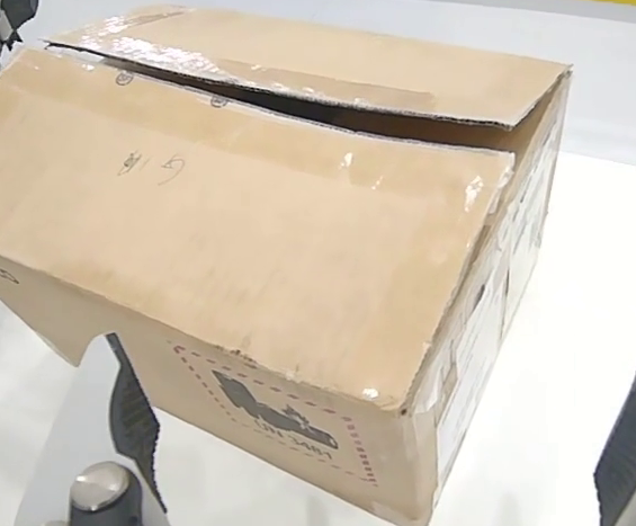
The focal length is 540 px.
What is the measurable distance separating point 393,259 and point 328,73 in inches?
5.05

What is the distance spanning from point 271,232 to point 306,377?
0.067 meters

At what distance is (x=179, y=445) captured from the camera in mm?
381

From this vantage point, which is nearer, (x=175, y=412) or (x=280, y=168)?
(x=280, y=168)

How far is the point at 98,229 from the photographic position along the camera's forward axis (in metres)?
0.272

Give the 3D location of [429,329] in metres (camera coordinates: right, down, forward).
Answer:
(0.040, 0.026, 0.197)

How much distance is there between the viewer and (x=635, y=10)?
1787 millimetres

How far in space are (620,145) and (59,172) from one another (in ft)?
4.832

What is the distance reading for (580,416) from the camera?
0.328 meters

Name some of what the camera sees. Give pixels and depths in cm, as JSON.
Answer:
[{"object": "brown cardboard box", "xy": [275, 229], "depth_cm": 24.1}]

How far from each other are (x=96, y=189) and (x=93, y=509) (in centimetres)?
22.7

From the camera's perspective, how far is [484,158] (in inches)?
8.75

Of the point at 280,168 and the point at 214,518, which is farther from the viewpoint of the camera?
the point at 214,518

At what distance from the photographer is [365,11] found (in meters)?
2.079

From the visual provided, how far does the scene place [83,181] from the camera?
290mm

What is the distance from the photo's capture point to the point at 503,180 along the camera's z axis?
0.213m

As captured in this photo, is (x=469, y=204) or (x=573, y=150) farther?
(x=573, y=150)

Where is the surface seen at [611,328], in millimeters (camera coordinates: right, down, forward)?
(208, 50, 360)
